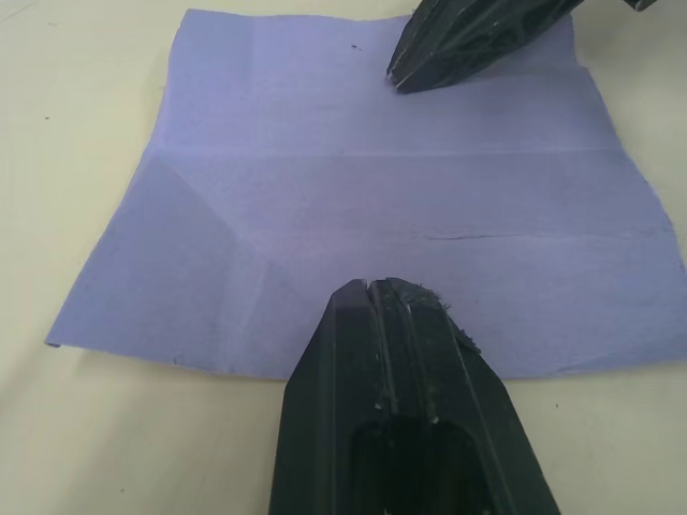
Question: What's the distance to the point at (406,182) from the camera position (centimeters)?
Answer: About 11.5 cm from the camera.

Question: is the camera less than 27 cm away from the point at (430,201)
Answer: Yep.

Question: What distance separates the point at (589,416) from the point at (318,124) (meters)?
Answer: About 0.103 m apart.

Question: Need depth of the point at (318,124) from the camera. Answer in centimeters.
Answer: Looks like 12.7 cm.

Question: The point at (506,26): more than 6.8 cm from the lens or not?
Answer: Yep.

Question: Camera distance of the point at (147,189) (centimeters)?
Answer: It's about 11.2 cm away.

